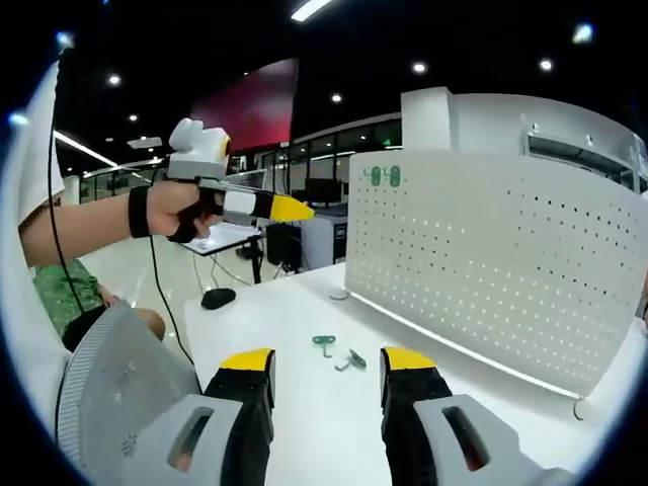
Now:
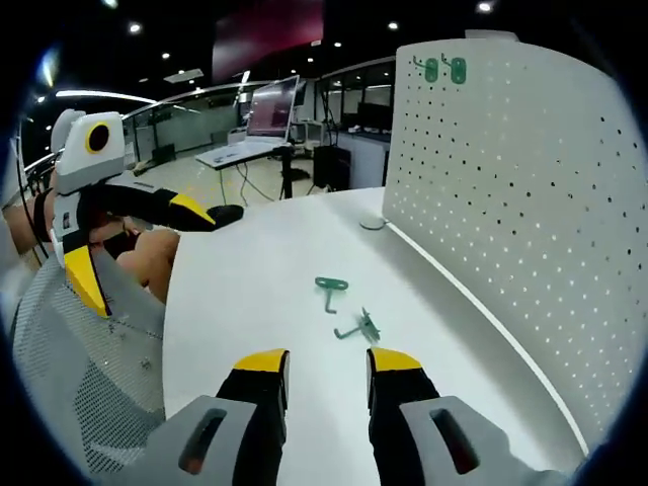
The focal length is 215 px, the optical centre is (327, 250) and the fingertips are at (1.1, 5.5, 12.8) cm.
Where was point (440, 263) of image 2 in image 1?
[402, 317]
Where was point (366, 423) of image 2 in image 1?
[378, 424]
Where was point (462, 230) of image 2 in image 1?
[415, 292]
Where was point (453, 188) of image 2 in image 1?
[402, 262]
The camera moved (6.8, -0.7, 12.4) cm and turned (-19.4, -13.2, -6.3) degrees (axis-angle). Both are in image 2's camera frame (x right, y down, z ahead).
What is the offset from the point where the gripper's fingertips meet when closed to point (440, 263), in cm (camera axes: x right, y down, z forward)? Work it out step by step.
Same point in image 1: (402, 317)
Lens distortion: too large to triangulate
Estimated depth: about 31.7 cm
Right of the camera: about 18.7 cm
Down from the camera: about 2.2 cm
From the fingertips = (right, down, depth) - fingertips = (18.7, 2.2, 31.7) - (1.1, 5.5, 12.8) = (17.6, -3.3, 18.9) cm
Between the fingers? no
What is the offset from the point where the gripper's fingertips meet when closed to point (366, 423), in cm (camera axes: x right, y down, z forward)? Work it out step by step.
Same point in image 1: (378, 424)
Lens distortion: too large to triangulate
Estimated depth: about 14.4 cm
Right of the camera: about 3.5 cm
Down from the camera: about 15.7 cm
From the fingertips = (right, down, depth) - fingertips = (3.5, 15.7, 14.4) - (1.1, 5.5, 12.8) = (2.4, 10.2, 1.6) cm
Between the fingers? no
